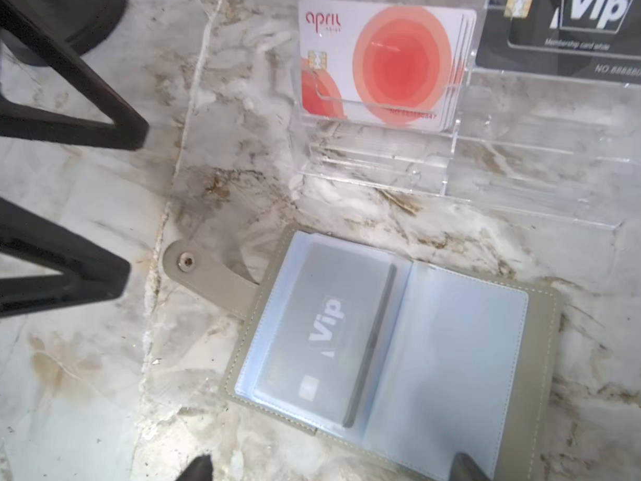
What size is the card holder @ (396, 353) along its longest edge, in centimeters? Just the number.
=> 15.7
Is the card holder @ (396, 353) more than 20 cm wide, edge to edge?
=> nope
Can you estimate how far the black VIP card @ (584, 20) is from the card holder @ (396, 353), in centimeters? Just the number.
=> 17.2
